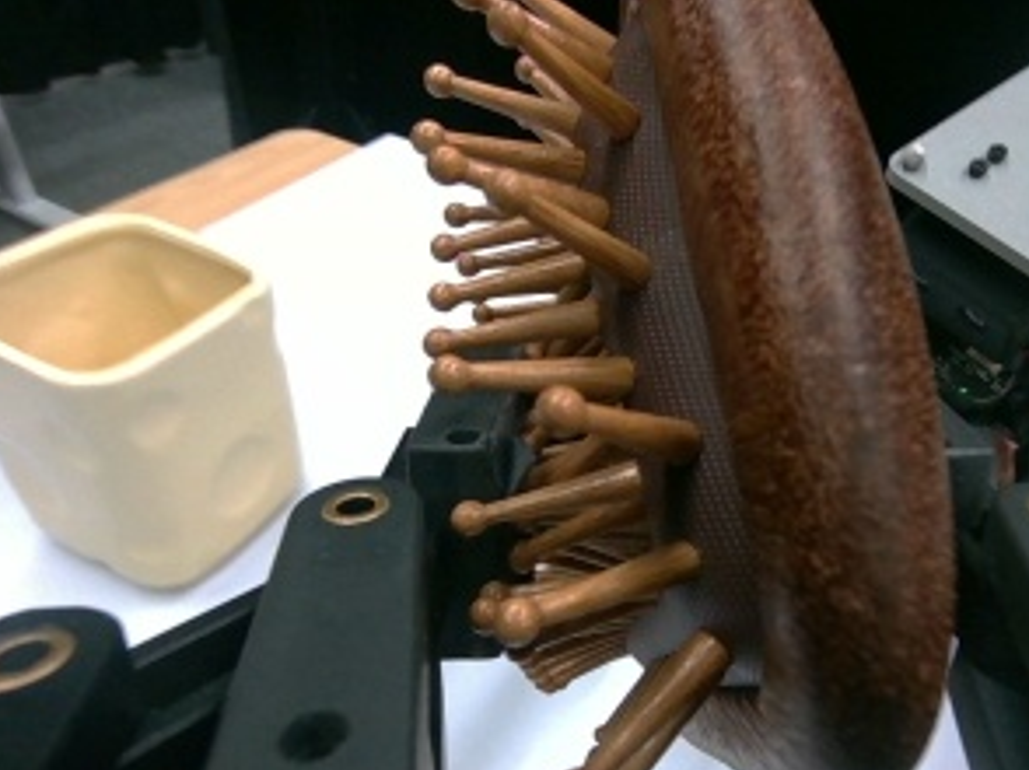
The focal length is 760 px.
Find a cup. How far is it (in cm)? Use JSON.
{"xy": [99, 330], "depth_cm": 28.7}
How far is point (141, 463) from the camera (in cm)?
24.0
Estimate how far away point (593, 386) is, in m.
0.08
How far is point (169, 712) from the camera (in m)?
0.07
